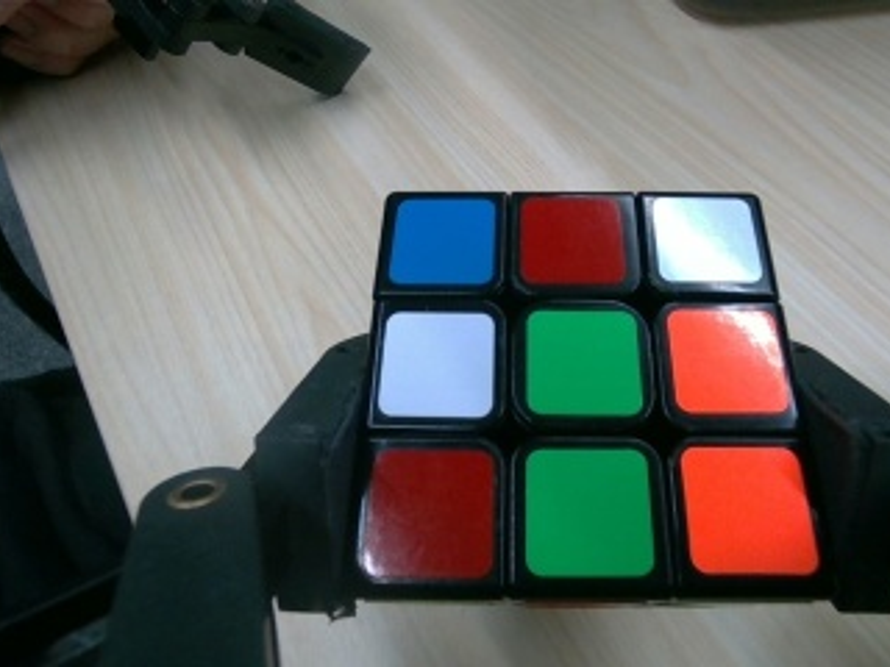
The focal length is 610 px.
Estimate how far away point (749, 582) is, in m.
0.063
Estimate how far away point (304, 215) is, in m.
0.211
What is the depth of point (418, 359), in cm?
7.4
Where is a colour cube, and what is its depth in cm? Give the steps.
Pixel: (585, 457)
Edge pixels: (371, 396), (794, 396)
Size in pixels = 794 - 371 = 423 px
True size ≈ 5.0 cm
Depth = focal length × true size / size in pixels = 610 × 5.0 / 423 = 7.2 cm
